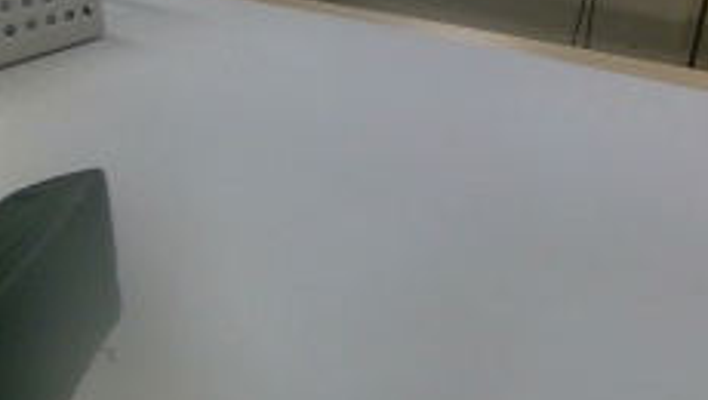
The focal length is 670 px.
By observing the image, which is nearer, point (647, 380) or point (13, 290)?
point (13, 290)

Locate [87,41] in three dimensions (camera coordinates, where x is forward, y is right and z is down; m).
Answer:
(0.485, -0.193, -0.116)

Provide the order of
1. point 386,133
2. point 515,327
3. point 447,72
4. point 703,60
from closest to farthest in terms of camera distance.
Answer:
point 515,327 → point 386,133 → point 447,72 → point 703,60

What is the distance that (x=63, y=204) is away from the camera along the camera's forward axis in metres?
0.079

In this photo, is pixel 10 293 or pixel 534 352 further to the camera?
pixel 534 352

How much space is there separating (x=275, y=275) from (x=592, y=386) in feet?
0.383

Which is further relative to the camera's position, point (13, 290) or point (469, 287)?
point (469, 287)

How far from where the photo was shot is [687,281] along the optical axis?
248 mm

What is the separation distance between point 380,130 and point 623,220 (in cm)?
13.4

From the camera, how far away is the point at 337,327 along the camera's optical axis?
23.0 cm

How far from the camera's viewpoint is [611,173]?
1.044 feet

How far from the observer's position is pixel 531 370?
0.699ft

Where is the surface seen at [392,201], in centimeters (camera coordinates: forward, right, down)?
(29.8, 1.7, 0.0)

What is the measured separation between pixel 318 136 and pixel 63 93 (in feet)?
0.544

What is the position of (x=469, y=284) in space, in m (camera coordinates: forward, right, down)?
(0.249, 0.043, 0.031)

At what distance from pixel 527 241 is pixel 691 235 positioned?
0.225 ft

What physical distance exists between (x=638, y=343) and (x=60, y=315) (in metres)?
0.196

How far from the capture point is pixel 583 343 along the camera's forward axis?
222 millimetres

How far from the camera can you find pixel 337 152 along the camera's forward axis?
0.338m

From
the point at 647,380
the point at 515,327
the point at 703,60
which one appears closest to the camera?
the point at 647,380

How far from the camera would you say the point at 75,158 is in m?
0.332

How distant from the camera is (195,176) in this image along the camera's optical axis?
31.8 cm

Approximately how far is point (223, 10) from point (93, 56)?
0.133 meters
